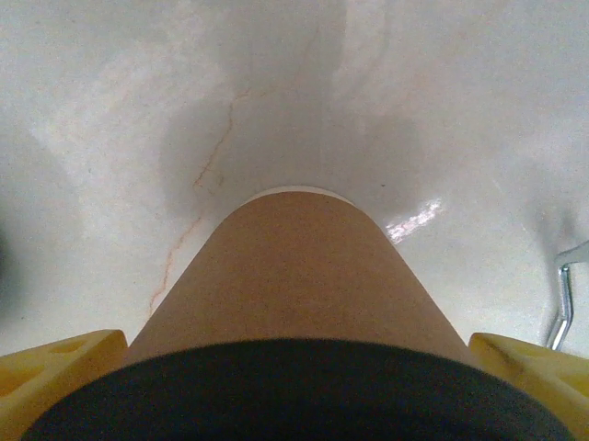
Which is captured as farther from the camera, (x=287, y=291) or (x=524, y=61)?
(x=524, y=61)

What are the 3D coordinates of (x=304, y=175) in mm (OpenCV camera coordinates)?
(4, -15, 117)

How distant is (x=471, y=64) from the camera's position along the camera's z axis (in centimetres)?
10.2

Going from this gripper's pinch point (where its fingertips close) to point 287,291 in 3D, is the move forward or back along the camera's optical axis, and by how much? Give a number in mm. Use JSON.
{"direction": "back", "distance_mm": 28}

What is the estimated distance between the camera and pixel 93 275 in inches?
5.31

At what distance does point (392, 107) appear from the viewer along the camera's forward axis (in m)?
0.11

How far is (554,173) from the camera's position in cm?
11.8

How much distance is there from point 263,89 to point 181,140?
0.098 ft

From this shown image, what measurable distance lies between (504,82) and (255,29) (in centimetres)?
7.3

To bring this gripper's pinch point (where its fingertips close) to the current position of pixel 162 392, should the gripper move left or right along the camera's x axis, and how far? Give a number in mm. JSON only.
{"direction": "left", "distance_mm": 19}

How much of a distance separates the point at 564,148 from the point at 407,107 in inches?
2.11

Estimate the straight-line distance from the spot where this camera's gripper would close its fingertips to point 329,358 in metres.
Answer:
0.05

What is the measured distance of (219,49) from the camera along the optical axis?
3.95 inches

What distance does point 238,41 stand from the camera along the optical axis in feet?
0.33

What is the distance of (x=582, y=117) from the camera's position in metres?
0.11

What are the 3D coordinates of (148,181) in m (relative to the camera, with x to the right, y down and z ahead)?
(-0.047, -0.013, 0.118)

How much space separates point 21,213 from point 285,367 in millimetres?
121

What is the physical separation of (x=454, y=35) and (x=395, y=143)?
0.03 metres

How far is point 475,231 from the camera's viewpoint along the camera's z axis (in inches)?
5.01

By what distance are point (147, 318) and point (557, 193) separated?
15.7cm

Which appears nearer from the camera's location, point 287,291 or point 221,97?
point 287,291

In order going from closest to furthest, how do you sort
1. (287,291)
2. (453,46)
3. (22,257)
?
(287,291), (453,46), (22,257)

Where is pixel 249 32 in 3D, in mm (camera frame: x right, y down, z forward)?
(-12, -52, 98)

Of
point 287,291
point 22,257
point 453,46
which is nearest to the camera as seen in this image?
point 287,291

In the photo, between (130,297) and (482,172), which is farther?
(130,297)

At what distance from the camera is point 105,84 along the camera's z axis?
104 mm

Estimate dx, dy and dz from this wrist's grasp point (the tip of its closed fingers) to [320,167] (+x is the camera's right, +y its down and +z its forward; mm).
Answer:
(8, -51, 22)
